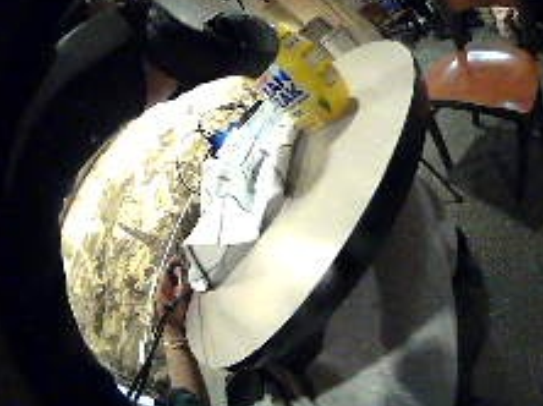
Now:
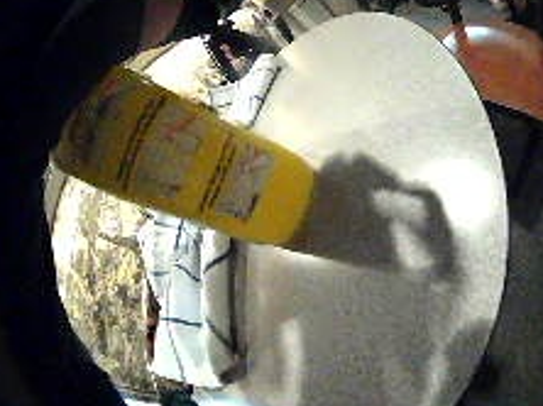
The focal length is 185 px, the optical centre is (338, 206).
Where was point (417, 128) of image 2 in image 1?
[395, 77]
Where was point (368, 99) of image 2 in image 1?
[377, 77]
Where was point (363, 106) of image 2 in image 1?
[375, 79]
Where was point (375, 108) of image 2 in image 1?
[380, 78]
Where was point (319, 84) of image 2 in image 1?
[352, 79]
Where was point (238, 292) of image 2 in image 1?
[294, 178]
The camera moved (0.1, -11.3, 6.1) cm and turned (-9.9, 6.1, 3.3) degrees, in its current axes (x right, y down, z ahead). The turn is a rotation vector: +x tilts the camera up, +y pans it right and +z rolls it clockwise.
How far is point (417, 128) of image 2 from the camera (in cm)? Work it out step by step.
Same point in image 1: (395, 77)
Lens distortion: too large to triangulate
Depth by eye ≈ 6.2 cm
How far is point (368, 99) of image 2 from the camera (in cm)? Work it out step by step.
Same point in image 1: (377, 77)
Lens distortion: too large to triangulate
Depth by eye ≈ 8.3 cm
